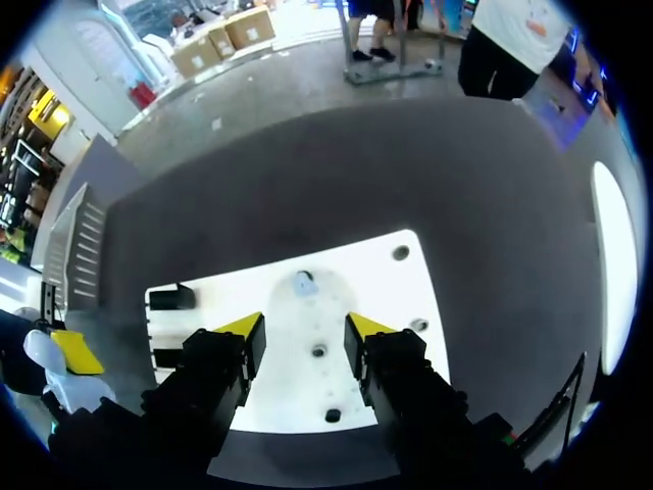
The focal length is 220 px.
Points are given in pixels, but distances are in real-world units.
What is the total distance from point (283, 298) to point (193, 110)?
2331 millimetres

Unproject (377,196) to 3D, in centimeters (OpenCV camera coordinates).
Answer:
(5.9, -3.9, 19.3)

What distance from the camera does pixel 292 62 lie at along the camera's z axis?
1.646 metres

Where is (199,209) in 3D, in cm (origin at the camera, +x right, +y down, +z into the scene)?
(-13.4, -3.3, 22.8)

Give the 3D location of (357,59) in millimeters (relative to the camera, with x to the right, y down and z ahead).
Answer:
(387, -1570, 1391)

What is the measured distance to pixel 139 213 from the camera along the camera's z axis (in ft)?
0.833

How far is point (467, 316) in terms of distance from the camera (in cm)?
14.1

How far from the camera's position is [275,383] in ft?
0.486

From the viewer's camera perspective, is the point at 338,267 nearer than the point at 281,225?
Yes

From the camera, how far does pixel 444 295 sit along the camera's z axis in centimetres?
15.2

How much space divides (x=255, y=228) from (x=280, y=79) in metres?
1.959

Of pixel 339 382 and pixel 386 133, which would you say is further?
pixel 386 133

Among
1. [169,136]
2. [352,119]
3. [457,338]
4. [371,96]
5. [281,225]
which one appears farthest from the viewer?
[169,136]

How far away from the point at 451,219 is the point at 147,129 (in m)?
3.074

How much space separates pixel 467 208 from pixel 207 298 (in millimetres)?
266

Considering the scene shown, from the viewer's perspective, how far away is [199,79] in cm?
191.8

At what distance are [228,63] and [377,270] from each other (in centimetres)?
299.7

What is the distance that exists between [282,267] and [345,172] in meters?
0.112

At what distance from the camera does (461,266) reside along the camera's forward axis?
156 millimetres

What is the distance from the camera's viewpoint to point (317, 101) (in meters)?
1.307

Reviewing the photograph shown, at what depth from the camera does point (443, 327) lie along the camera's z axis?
0.471 ft

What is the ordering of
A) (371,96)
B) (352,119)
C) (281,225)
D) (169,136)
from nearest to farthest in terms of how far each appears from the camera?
(281,225) < (352,119) < (371,96) < (169,136)

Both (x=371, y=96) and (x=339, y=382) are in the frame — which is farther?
(x=371, y=96)
